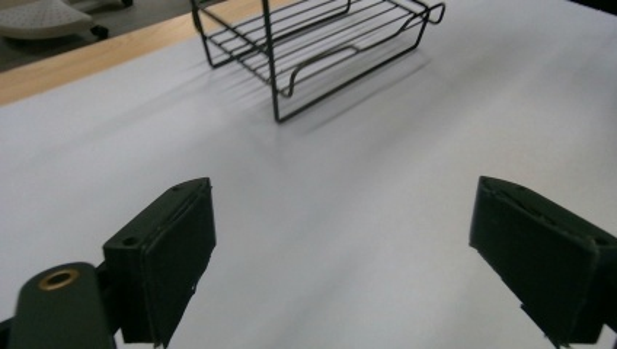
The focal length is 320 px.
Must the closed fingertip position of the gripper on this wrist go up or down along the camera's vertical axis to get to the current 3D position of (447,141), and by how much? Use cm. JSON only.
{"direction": "up", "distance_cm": 3.5}

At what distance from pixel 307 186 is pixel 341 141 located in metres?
0.053

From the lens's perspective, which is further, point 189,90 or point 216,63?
point 216,63

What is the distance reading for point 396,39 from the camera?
1.178 feet

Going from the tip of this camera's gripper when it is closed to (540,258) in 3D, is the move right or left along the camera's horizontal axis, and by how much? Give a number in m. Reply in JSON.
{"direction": "right", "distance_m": 0.043}

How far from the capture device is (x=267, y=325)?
0.169 m

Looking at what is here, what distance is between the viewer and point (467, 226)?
21.0cm

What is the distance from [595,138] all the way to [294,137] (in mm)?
255

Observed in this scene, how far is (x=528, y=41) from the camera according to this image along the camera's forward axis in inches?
14.38

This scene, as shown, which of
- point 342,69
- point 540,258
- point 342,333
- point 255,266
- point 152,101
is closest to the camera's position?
point 540,258

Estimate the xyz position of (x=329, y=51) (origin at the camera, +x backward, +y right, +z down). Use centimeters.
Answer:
(-33.7, 2.2, -13.2)

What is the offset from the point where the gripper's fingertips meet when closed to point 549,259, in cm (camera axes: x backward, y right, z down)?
(4.5, 4.3, 1.1)

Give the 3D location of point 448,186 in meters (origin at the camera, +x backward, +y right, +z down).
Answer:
(-0.230, 0.102, 0.009)

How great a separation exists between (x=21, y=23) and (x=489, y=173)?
6.024 ft

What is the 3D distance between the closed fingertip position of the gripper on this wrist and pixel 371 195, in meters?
0.116

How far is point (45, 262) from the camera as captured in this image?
0.188 meters

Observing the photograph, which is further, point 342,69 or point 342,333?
point 342,69

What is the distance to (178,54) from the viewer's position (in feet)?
1.076

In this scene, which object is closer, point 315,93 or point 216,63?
point 315,93

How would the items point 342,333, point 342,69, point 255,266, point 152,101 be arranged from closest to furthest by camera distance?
point 342,333, point 255,266, point 152,101, point 342,69

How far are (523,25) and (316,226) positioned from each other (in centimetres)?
38.8

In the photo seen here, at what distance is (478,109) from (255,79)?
0.685 feet

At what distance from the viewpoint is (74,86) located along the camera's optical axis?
0.954ft

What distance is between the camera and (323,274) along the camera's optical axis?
188 mm

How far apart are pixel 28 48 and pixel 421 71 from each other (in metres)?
1.804

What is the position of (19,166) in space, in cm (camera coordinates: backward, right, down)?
(-23.2, -21.4, -0.6)

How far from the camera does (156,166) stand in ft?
0.772
